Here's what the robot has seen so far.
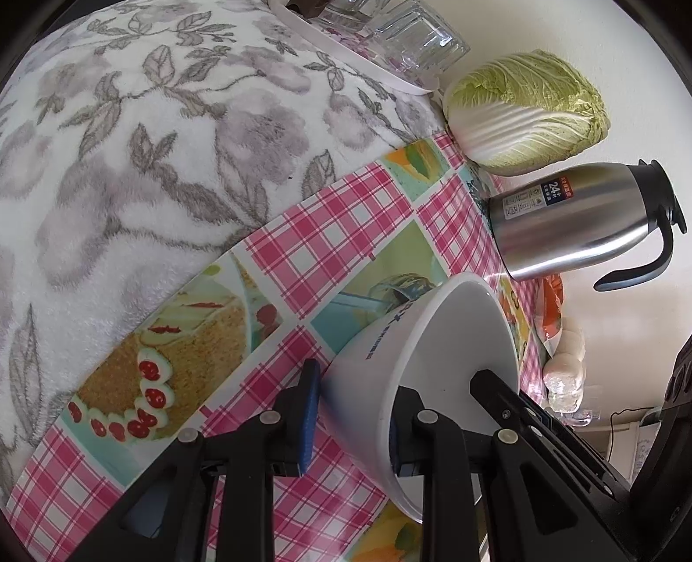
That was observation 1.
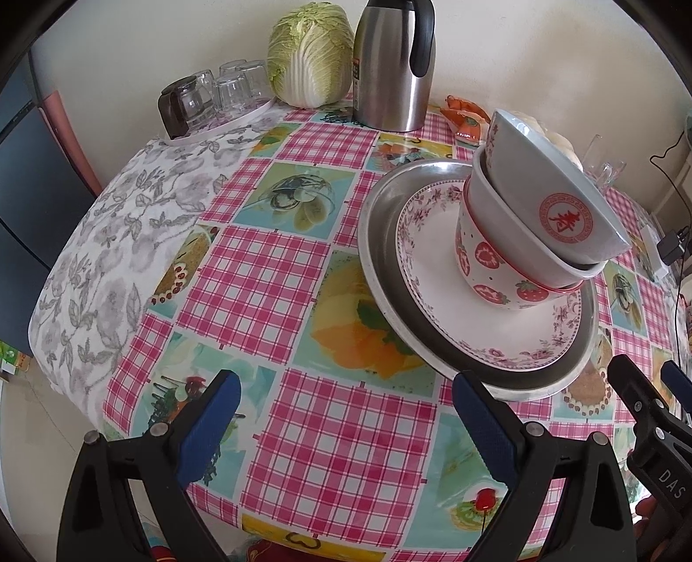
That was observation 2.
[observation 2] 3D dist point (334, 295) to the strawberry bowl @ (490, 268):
13.2 centimetres
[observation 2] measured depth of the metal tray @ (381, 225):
19.7 centimetres
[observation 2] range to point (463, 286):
20.6 centimetres
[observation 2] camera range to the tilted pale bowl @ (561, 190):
8.1 centimetres
